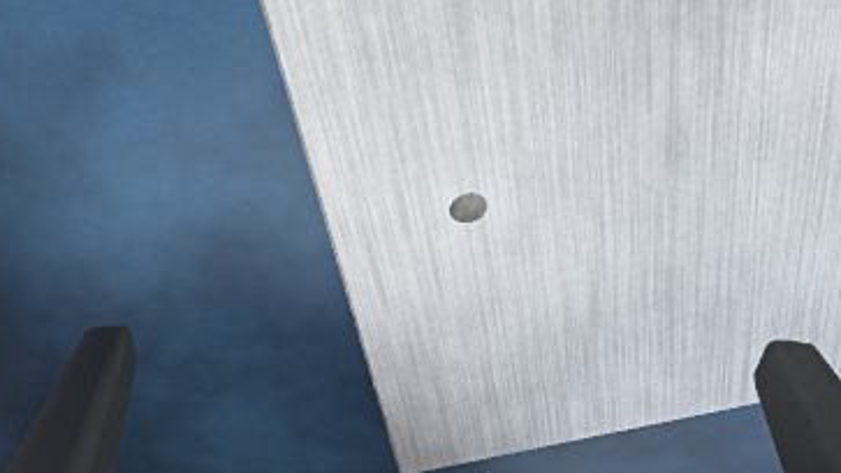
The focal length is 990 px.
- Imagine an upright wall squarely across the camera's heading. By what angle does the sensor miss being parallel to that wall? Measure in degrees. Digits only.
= 48
